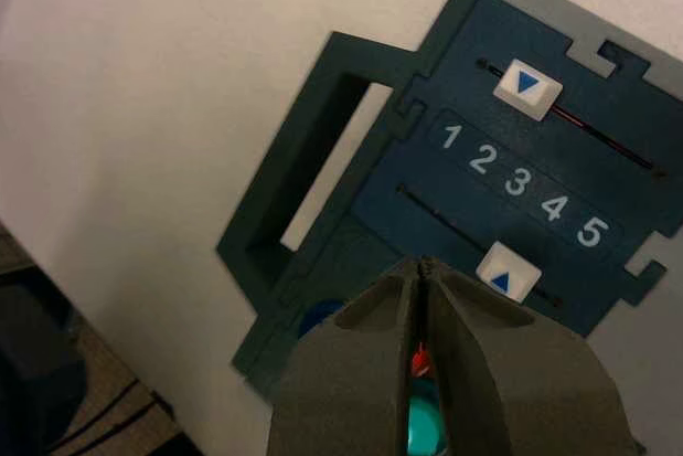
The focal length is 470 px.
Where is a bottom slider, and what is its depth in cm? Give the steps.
Pixel: (509, 269)
Edges: (485, 257), (531, 289)
Size in pixels = √((531 - 485)² + (289 - 257)²) = 56 px
Actual size ≈ 1.9 cm
Depth = focal length × actual size / size in pixels = 470 × 1.9 / 56 = 15.9 cm
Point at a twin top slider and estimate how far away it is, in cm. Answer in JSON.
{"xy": [527, 83], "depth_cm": 14.8}
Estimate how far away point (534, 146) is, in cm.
16.3
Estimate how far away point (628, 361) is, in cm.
15.7
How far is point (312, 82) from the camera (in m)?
0.195
